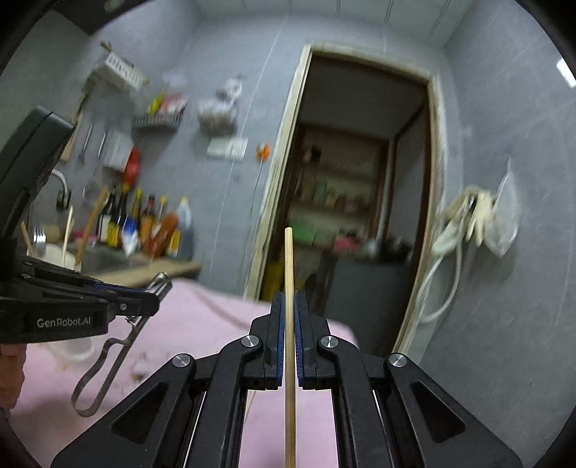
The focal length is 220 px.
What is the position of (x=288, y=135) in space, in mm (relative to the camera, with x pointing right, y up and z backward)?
(11, 435, -852)

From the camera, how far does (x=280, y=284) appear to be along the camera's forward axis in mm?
1863

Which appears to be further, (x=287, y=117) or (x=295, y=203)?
(x=295, y=203)

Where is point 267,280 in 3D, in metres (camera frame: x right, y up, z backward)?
(-0.151, -0.338, -1.842)

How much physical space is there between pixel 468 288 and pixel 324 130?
2.03m

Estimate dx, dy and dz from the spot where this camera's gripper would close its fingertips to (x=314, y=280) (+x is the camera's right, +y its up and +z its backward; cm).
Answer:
(22.6, -28.7, -161.3)

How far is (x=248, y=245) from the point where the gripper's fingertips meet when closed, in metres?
0.75

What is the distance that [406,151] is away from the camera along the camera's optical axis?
5.034ft

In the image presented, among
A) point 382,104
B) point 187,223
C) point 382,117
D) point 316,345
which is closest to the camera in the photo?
point 316,345

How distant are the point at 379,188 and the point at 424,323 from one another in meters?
1.50

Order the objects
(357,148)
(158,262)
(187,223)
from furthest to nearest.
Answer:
(357,148) > (187,223) > (158,262)

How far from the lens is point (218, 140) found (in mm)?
858

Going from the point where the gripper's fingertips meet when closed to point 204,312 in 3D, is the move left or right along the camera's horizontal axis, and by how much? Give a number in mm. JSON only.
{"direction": "left", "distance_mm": 172}

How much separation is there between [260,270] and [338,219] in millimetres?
1428

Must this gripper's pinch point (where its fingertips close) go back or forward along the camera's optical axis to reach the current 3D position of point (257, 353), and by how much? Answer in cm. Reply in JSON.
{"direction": "back", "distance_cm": 5.5}

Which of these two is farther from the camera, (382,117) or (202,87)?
(382,117)

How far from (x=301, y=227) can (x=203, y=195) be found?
49.67 inches

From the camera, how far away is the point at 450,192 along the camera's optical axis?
76.7 cm

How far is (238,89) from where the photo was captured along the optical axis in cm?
79.0

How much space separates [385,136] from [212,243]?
1.98 m

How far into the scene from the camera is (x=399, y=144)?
68.34 inches

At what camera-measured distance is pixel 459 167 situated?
74.7 cm

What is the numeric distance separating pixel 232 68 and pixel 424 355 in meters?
1.67

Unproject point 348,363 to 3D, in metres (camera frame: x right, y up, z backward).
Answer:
(0.022, -0.042, -0.066)

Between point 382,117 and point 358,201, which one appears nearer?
point 382,117

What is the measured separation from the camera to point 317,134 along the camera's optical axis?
6.953 feet

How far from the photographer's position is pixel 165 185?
0.89m
